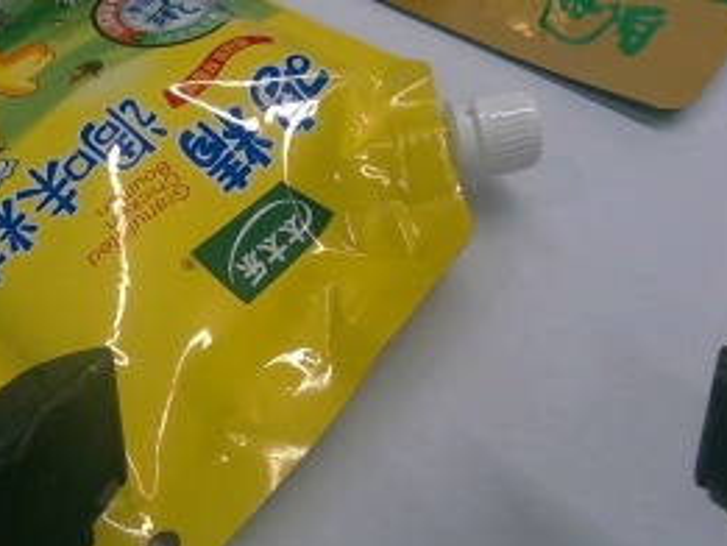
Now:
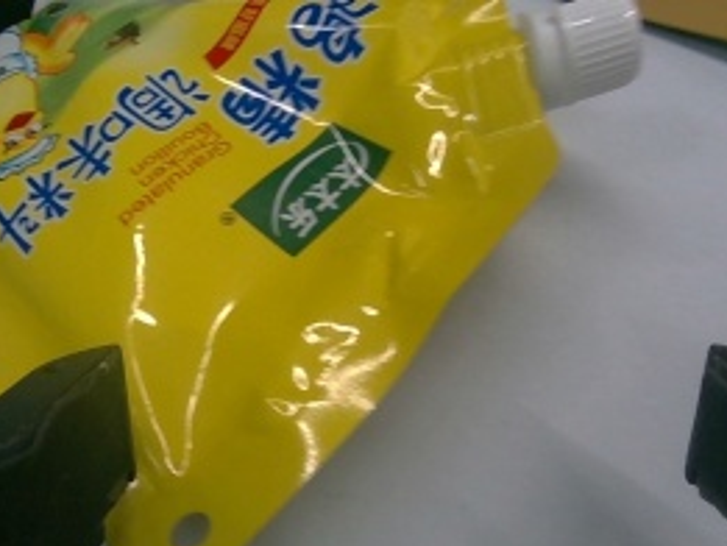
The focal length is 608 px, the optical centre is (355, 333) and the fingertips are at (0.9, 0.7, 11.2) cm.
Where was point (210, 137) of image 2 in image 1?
[170, 179]
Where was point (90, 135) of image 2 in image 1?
[54, 171]
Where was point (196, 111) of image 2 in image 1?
[155, 148]
